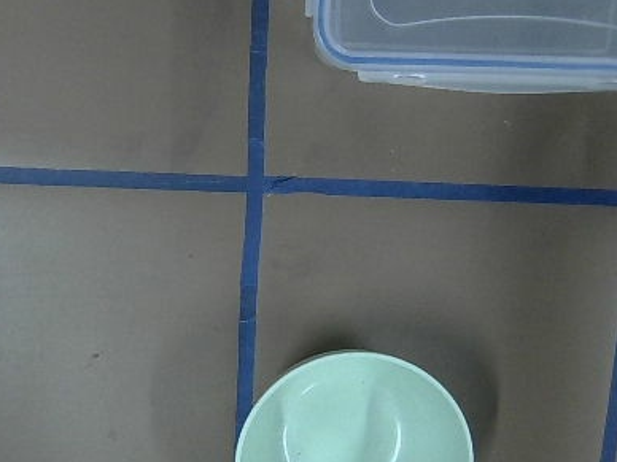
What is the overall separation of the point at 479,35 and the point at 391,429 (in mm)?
239

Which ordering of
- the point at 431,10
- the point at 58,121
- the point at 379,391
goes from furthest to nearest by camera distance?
the point at 379,391
the point at 58,121
the point at 431,10

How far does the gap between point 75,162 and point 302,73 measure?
0.14 meters

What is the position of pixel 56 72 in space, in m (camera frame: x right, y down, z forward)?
(-0.147, -0.093, 0.427)

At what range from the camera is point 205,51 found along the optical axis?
43.6 centimetres

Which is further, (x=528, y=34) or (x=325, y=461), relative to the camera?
(x=325, y=461)

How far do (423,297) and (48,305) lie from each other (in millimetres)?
232

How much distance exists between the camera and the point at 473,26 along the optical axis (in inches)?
14.95

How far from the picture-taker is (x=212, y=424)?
1.510 ft

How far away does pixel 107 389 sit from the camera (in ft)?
1.48

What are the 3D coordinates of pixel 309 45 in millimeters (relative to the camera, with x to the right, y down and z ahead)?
(0, -109, 442)

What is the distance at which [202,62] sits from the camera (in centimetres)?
43.6

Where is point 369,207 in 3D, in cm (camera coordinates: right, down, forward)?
(3.7, -1.4, 45.6)

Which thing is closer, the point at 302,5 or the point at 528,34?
the point at 528,34

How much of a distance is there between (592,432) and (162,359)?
280 mm

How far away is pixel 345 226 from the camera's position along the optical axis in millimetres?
456

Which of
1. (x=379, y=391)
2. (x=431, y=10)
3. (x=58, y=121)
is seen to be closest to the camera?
(x=431, y=10)

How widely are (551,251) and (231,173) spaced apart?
203mm

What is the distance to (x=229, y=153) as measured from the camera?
44.3 cm

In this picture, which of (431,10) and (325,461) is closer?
(431,10)

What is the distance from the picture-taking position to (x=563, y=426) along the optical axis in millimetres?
486

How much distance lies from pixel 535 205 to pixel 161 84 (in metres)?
0.24

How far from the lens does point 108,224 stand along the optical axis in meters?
0.44
